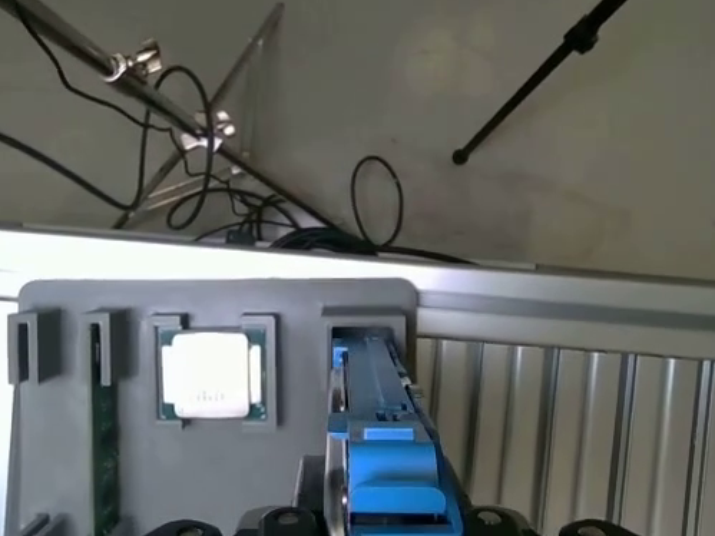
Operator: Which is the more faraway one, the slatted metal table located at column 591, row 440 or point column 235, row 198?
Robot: point column 235, row 198
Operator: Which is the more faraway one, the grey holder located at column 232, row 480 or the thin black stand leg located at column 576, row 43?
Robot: thin black stand leg
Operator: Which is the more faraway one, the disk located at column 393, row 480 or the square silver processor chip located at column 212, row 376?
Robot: square silver processor chip
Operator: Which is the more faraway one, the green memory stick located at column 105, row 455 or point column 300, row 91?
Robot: point column 300, row 91
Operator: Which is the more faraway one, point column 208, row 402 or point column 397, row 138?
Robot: point column 397, row 138
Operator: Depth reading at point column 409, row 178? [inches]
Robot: 44.0
